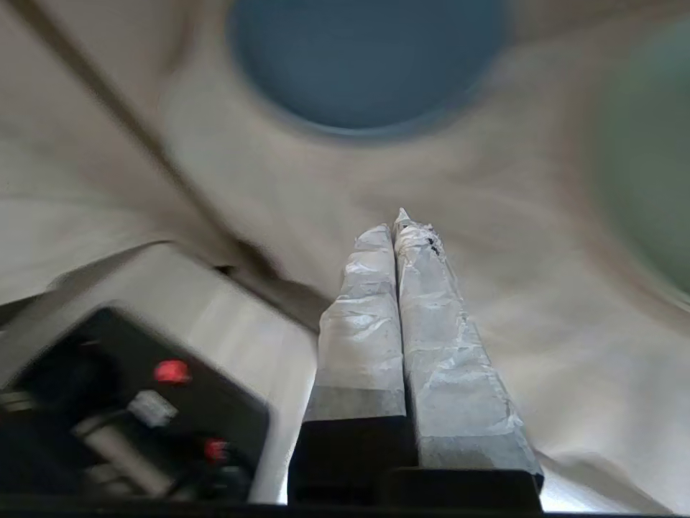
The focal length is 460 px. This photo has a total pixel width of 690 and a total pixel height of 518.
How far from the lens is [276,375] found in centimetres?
52.6

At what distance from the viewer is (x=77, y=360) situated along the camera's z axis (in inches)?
22.85

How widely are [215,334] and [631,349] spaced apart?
0.439 meters

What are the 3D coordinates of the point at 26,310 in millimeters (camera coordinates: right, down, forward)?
(-420, 68, 614)

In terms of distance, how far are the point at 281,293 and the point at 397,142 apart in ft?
1.138

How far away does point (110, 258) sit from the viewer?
61.4 cm

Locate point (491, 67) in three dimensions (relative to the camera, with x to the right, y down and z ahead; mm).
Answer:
(100, -130, 312)

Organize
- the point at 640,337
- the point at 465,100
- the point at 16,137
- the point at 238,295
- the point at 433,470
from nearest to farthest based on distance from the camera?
the point at 433,470 → the point at 640,337 → the point at 465,100 → the point at 238,295 → the point at 16,137

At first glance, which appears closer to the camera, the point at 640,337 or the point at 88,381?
the point at 640,337

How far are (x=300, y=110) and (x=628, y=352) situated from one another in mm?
255

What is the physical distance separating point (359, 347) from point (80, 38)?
0.313 m

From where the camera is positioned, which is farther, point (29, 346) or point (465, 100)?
point (29, 346)

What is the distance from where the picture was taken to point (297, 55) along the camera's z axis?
0.341 meters

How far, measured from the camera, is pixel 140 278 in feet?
1.960

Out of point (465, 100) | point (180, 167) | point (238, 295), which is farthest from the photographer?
point (238, 295)

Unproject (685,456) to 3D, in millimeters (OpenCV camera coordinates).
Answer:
(204, 118, 268)

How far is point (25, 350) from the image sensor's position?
0.584 m

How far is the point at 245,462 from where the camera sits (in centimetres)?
49.8

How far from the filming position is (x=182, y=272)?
1.948 ft

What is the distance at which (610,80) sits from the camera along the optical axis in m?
0.292

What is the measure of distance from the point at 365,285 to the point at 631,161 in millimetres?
236

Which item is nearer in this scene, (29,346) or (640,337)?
(640,337)

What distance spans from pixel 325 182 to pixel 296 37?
0.122 metres
